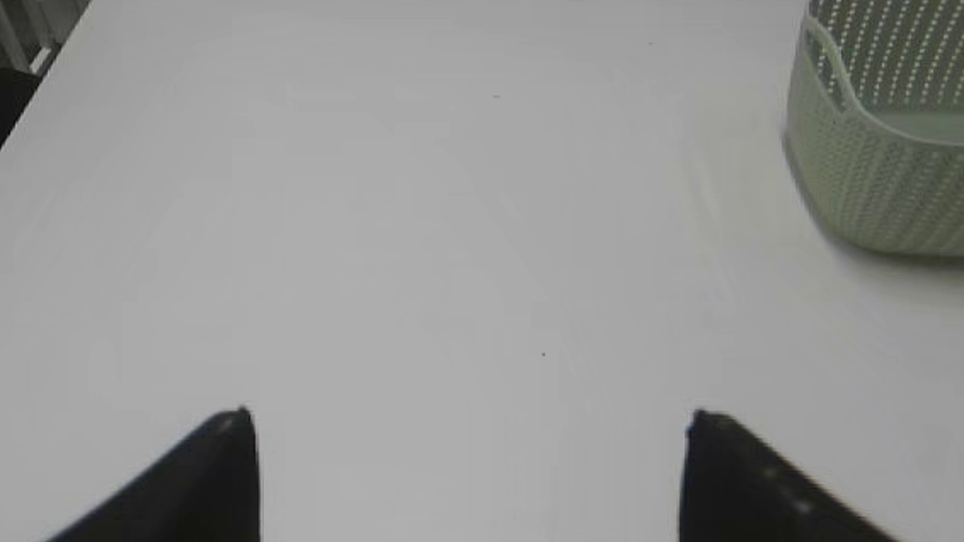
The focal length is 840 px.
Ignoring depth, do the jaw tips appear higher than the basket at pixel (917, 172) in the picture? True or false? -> False.
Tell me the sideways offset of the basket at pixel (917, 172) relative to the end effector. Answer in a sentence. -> For the fingers to line up with the basket at pixel (917, 172), the hand should shift 22.5 cm right.
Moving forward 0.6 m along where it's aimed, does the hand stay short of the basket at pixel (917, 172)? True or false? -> false
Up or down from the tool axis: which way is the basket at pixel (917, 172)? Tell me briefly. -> Move the gripper down.
